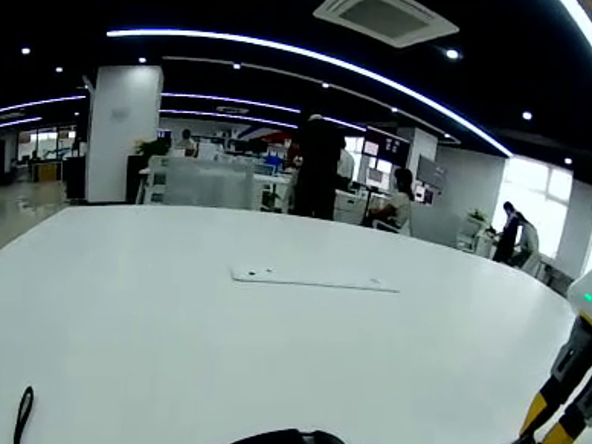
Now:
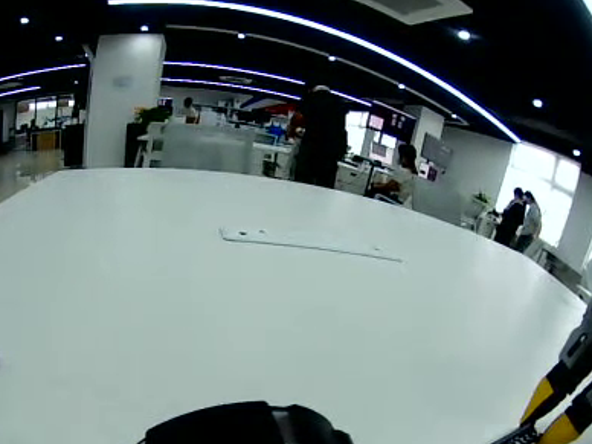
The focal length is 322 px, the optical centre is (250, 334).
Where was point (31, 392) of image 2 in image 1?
[70, 428]
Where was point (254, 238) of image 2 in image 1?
[262, 278]
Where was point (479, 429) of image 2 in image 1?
out of view
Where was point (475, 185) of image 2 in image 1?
[470, 203]
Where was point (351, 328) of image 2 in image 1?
[356, 361]
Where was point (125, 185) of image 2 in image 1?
[134, 224]
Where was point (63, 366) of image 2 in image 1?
[98, 404]
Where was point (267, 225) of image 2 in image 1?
[273, 263]
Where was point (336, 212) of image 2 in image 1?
[337, 246]
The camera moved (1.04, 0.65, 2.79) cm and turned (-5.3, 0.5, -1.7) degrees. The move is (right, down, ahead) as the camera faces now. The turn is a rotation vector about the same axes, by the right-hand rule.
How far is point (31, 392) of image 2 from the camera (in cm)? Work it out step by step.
Same point in image 1: (70, 428)
Lens distortion: too large to triangulate
Depth by eye ≈ 16.4 cm
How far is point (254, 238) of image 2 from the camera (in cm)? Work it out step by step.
Same point in image 1: (262, 278)
Lens distortion: small
Corrected for the turn = (262, 278) rotated by (5.3, -0.5, 1.7) degrees = (262, 247)
Disparity in y = 247 − 238 = 9 px, too small to triangulate
Depth by eye ≈ 43.1 cm
